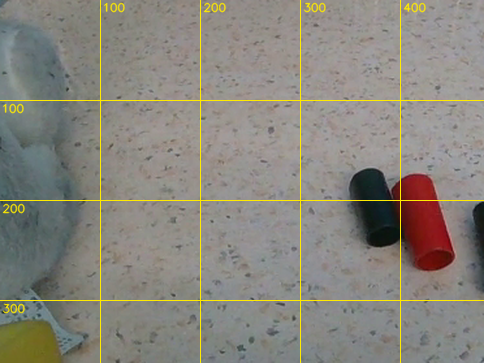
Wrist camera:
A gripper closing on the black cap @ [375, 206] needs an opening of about 1.4 centimetres.
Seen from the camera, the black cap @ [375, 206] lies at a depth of 20.4 centimetres.
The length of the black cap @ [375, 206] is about 3.3 centimetres.
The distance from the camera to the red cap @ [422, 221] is 19.6 centimetres.
